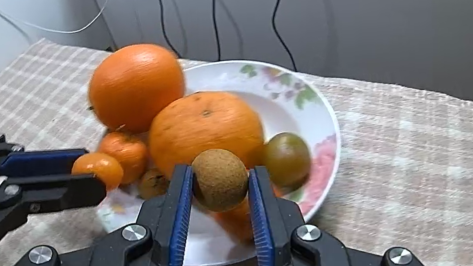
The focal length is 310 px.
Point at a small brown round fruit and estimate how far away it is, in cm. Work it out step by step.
Location: (220, 174)
Edges: (217, 149), (222, 210)
Span in pixels = sqrt((222 - 217)^2 + (210 - 149)^2) = 61 px
Actual span: about 2.5 cm
Depth = focal length * actual span / span in pixels = 310 * 2.5 / 61 = 12.7 cm
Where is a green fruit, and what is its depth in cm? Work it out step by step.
Location: (287, 156)
Edges: (287, 133), (287, 187)
Span in pixels = 187 - 133 = 54 px
Actual span: about 3.3 cm
Depth = focal length * actual span / span in pixels = 310 * 3.3 / 54 = 18.9 cm
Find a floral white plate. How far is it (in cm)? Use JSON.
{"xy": [287, 104], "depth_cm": 23.3}
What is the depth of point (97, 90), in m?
0.20
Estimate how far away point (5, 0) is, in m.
0.45
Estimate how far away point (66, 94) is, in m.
0.35
